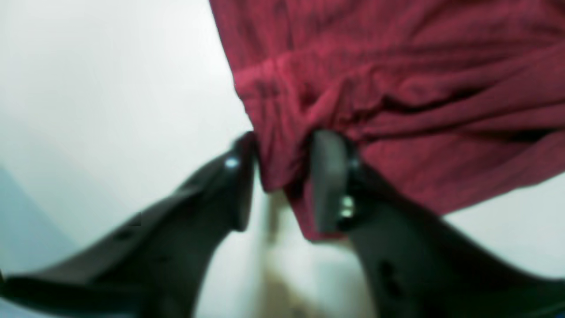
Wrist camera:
Which one is less deep in the scene, pixel (254, 239) or pixel (408, 160)?
pixel (408, 160)

Please report the distance between the lens and pixel (246, 49).
136 mm

How far is pixel (310, 252) from me, looking through this camera?
151 mm

Seen from the camera, which is farther off, pixel (21, 165) or pixel (147, 46)?
pixel (21, 165)

Is the camera more than 390 mm away from pixel (22, 62)? (Y/N)
N

Using depth, how far is pixel (22, 62) from pixel (254, 239)?
211 mm

